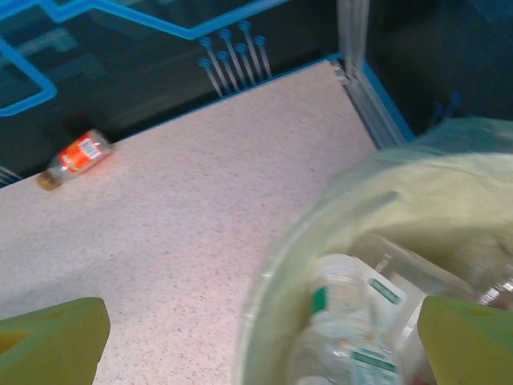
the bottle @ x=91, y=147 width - 5.6 cm
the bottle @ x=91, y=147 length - 16.4 cm
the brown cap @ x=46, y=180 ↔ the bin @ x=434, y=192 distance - 68.9 cm
